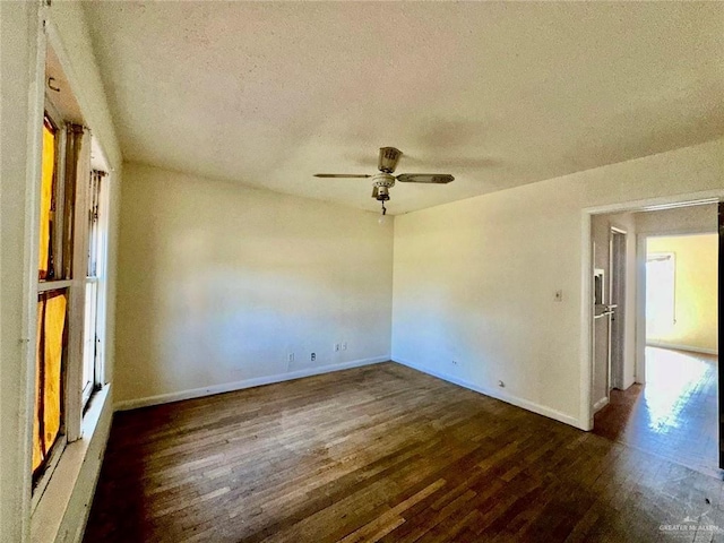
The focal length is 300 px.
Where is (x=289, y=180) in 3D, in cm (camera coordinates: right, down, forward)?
(-82, -102, 339)

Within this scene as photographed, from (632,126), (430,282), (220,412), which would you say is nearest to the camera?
(632,126)

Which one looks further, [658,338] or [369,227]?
[658,338]

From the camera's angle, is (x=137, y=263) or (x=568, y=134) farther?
(x=137, y=263)

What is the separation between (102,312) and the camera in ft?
7.76

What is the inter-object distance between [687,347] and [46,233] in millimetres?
9606

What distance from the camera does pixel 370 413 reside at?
3.12 meters

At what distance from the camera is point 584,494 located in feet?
6.52

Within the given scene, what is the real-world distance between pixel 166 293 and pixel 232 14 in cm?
282

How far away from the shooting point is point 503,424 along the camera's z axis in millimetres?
2936

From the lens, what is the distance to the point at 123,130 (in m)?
2.31

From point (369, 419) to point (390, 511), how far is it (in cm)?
118

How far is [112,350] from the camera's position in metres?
2.81

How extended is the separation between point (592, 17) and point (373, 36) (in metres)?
0.87

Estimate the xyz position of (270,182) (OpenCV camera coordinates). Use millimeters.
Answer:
(-1050, -1024, 3500)

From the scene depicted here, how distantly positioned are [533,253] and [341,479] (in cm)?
286

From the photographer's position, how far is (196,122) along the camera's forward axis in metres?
2.16

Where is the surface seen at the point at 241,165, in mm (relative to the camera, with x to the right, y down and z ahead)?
(-1188, -1043, 2992)

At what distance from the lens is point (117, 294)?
2.96 metres

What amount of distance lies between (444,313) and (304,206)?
244 cm

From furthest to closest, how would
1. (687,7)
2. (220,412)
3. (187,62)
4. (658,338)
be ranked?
(658,338) > (220,412) > (187,62) > (687,7)

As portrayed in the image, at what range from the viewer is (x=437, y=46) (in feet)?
4.51

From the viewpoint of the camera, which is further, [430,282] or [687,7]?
[430,282]
